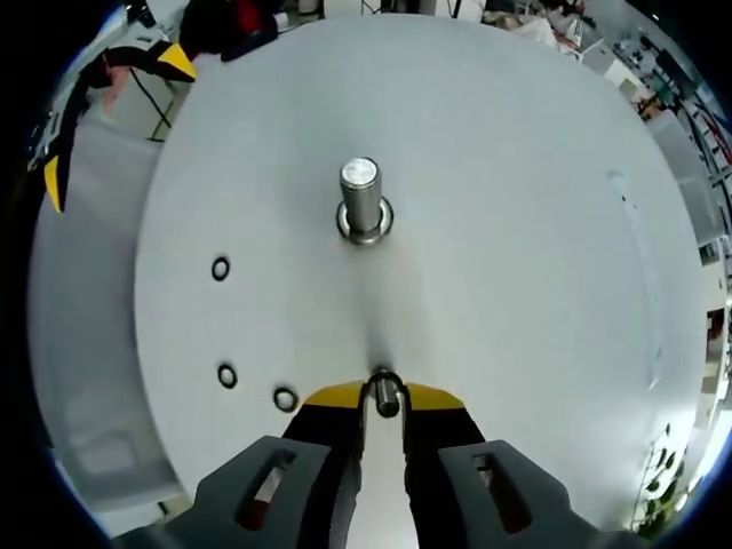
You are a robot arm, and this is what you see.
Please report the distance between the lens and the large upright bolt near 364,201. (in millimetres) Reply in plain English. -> It's about 110 millimetres away.
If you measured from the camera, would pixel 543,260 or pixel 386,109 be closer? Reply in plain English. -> Pixel 543,260 is in front.
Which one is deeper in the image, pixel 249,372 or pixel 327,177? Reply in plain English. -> That's pixel 327,177.
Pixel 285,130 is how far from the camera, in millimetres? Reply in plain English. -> It's roughly 183 millimetres from the lens.
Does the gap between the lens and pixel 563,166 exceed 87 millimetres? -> yes
